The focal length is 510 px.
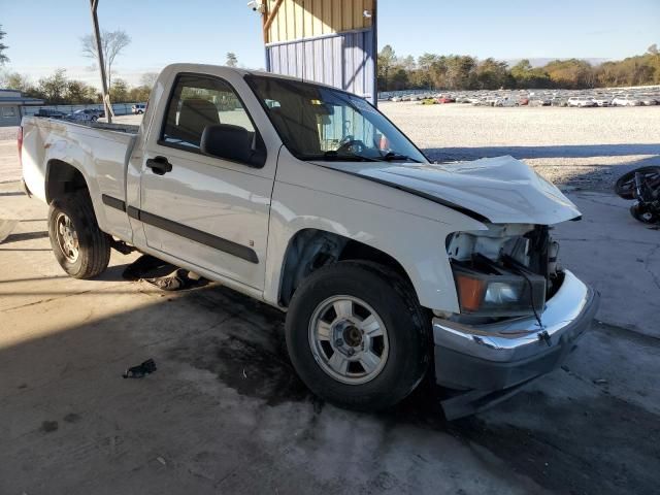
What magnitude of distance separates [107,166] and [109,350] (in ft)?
4.89

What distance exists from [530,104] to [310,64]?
5264cm

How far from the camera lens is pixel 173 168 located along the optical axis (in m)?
3.56

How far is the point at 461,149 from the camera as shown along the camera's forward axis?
54.7 ft

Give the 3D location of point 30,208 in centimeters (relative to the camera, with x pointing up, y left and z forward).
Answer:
(61, 472, 802)

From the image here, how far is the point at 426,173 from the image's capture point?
10.0ft

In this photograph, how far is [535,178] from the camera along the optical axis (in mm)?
3232

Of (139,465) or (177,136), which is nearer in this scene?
(139,465)

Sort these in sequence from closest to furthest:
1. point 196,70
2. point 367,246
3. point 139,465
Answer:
point 139,465, point 367,246, point 196,70

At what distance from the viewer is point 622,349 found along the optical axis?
12.6 feet

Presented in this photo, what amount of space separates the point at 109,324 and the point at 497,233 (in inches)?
117

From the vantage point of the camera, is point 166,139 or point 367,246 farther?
point 166,139

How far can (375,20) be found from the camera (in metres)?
9.17

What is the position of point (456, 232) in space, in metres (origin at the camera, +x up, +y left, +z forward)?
(0.07, -0.60, 2.42)

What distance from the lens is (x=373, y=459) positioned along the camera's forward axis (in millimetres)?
2543

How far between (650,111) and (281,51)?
3841cm

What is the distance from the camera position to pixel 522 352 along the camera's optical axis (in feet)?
8.04

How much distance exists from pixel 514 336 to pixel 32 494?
230 centimetres

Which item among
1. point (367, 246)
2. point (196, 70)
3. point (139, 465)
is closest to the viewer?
point (139, 465)

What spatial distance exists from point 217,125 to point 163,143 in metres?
0.88

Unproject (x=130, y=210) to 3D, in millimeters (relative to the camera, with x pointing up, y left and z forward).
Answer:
(286, 1557, 3969)

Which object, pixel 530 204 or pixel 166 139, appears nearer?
pixel 530 204

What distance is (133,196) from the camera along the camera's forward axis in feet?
12.8
